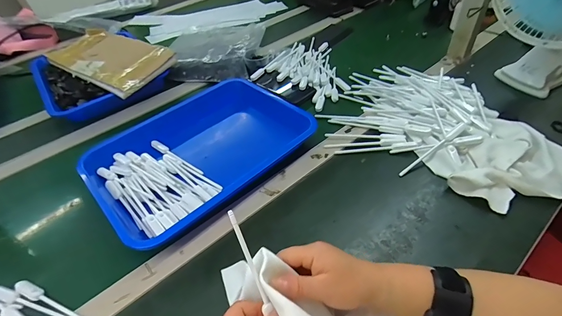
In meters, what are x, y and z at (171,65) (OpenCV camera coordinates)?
(-0.257, -0.216, 0.721)

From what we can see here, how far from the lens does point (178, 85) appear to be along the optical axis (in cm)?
76.6

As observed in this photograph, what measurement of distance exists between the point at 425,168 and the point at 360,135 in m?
0.125

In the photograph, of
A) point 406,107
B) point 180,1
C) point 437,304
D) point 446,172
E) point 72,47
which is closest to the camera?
point 437,304

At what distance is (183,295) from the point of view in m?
0.394

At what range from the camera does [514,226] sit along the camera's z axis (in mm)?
424

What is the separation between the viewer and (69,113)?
0.648 m

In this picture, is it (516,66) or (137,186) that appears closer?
(137,186)

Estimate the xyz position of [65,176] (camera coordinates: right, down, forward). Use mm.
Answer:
(-416, 35, 595)

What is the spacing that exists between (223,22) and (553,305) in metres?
1.098

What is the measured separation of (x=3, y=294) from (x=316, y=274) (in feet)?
1.361

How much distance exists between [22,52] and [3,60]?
0.072m

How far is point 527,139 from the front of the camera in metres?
0.500

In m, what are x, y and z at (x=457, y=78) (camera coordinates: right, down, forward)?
(0.391, -0.177, 0.685)

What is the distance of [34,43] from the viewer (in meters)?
0.964

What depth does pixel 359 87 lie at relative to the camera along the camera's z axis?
68.1cm

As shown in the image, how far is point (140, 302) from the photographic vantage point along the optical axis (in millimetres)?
390

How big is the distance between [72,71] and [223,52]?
35.4cm

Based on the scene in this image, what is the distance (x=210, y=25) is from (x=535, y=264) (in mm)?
1133

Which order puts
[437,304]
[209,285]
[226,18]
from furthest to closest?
[226,18]
[209,285]
[437,304]

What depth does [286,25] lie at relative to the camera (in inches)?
39.39

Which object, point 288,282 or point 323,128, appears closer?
point 288,282
